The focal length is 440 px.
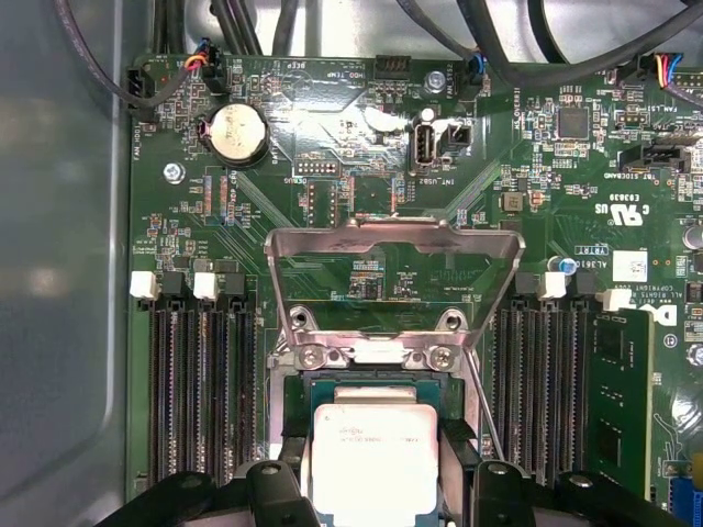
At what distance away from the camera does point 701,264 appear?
0.161 meters

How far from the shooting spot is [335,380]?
0.153 meters

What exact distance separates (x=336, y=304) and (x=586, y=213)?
0.099 m

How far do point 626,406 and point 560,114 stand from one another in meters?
0.105

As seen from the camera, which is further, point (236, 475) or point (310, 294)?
point (310, 294)

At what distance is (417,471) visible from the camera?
14.7cm

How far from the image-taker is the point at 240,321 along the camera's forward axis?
15.7 centimetres

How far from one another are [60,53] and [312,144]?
80 millimetres

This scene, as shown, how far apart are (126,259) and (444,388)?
12.5cm

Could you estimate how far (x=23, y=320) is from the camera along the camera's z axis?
4.36 inches

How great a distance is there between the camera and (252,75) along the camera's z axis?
0.522 feet

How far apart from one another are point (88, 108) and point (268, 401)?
4.52 inches

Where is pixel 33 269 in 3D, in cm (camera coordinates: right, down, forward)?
(-8.4, 0.0, 11.4)

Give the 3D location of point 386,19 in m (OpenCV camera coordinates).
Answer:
(0.014, -0.101, 0.173)

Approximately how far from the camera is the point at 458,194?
0.527 ft

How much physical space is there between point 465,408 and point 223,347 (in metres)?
0.091

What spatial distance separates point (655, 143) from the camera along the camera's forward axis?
15.9 centimetres

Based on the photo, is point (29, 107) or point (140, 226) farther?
point (140, 226)

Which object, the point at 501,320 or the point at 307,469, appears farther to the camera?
the point at 501,320

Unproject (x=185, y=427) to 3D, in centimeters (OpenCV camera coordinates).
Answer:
(-6.1, 5.8, 15.7)

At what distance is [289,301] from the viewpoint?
159mm
